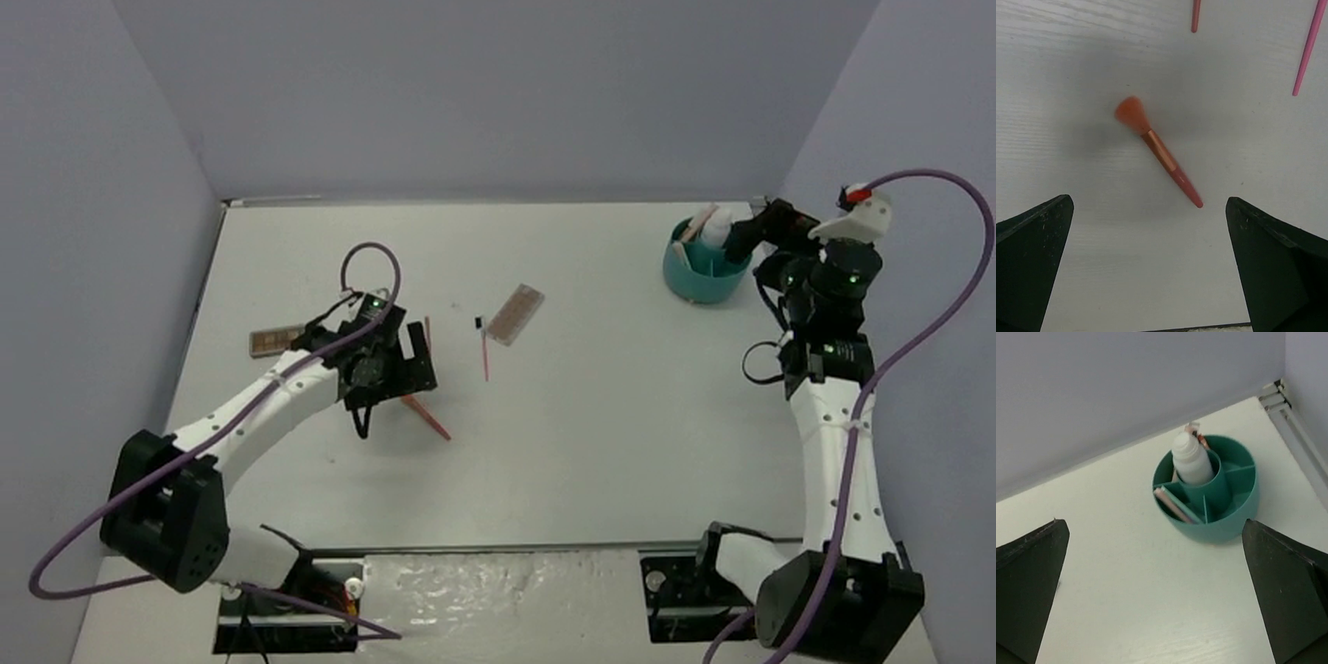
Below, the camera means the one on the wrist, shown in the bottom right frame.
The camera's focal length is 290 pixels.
Q: Range to the teal tub located at (1223, 527)? Answer in inches. Round it. Answer in JSON.
A: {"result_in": 15}
Q: How far is the metal rail located at (1320, 477) from me, looking through this camera? Answer in inches. Round it. Answer in JSON.
A: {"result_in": 18}
Q: Compared to 3.7 inches, is the white bottle located at (1190, 459) wider? Answer in JSON.
A: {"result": false}
